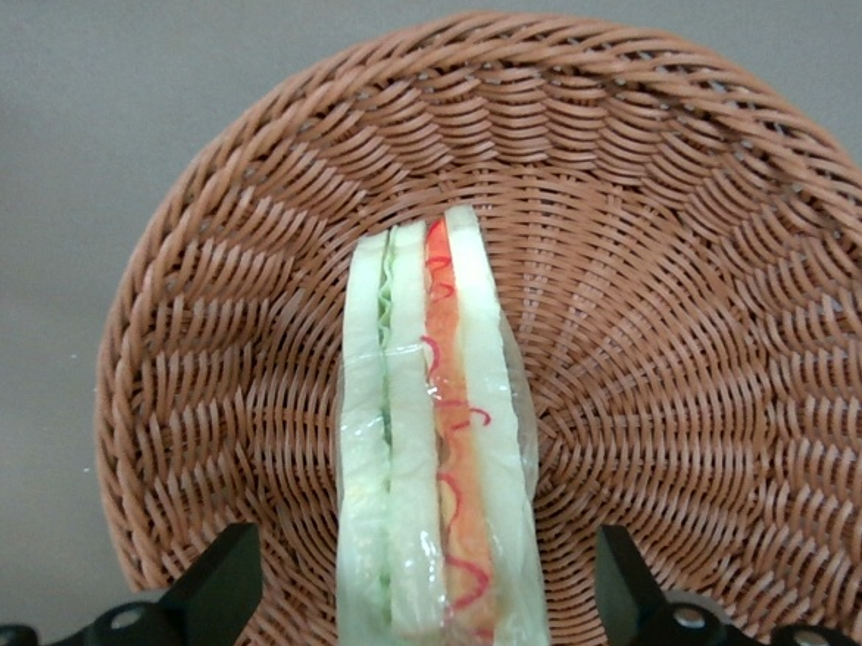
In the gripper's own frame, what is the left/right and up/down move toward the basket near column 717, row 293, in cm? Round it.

right: 11 / up: 6

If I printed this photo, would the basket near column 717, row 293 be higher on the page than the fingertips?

yes

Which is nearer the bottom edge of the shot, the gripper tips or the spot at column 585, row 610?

the spot at column 585, row 610

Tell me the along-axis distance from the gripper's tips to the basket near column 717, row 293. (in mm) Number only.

73

